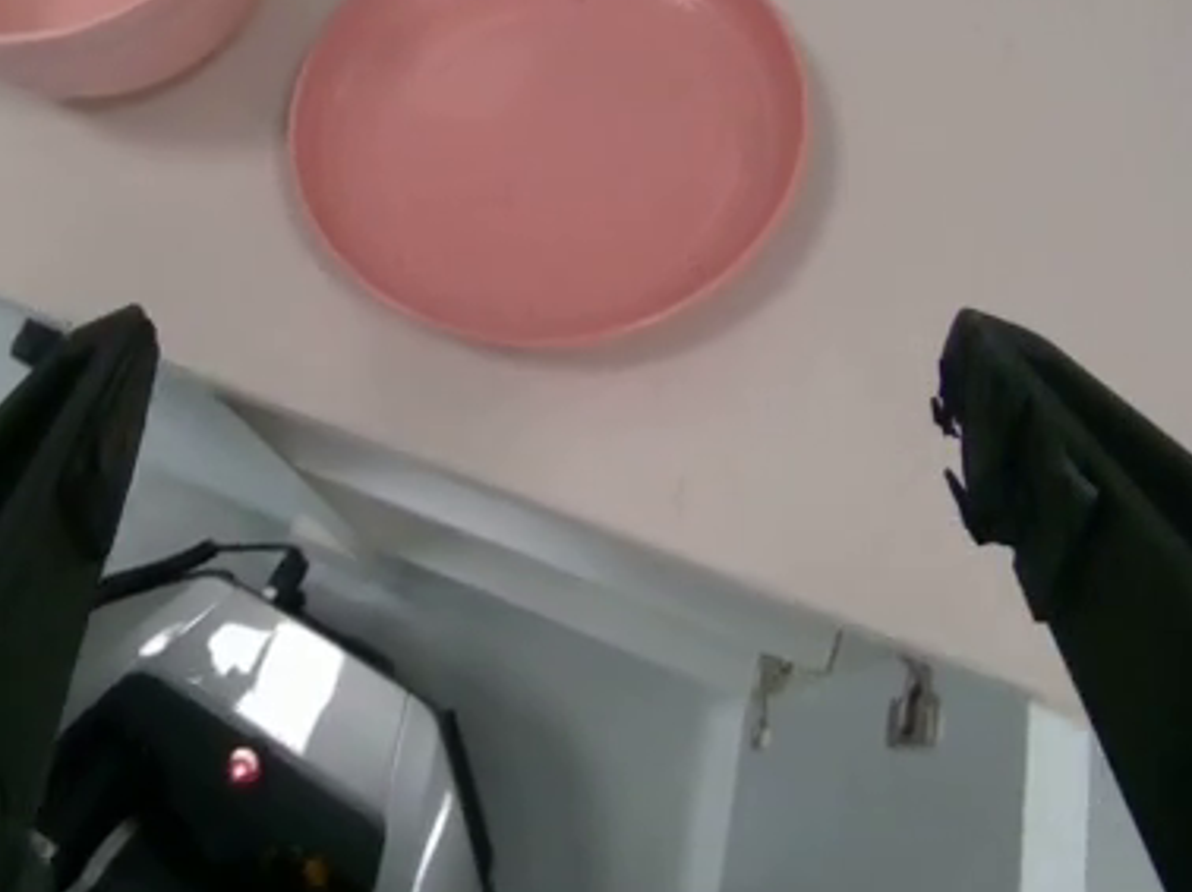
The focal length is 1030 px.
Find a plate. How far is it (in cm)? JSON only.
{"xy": [550, 121], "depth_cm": 36.1}
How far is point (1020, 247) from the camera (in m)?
0.321
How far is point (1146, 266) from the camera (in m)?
0.314
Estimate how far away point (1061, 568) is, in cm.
9.8
